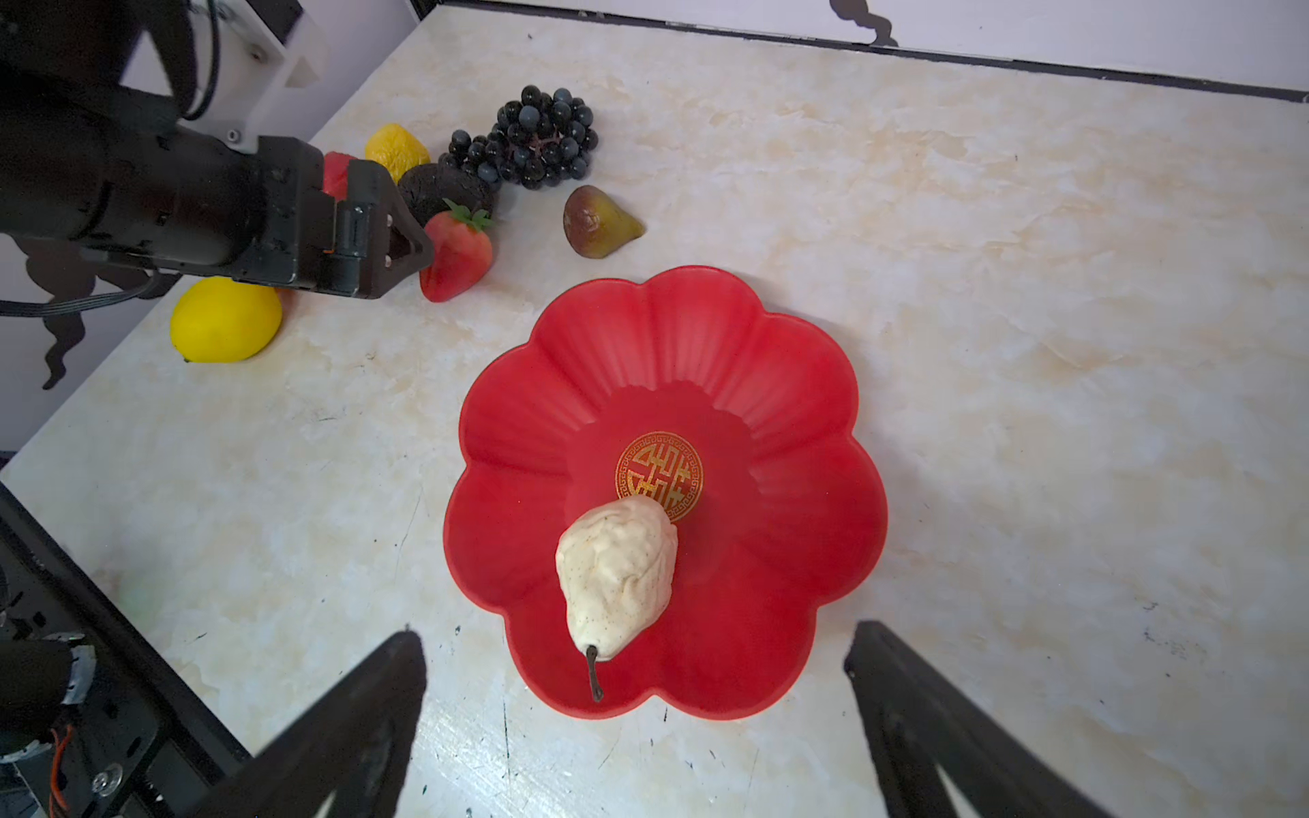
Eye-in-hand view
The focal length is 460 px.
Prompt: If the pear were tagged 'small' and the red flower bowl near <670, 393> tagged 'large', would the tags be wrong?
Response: no

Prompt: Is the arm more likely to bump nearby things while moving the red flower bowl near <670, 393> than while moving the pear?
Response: yes

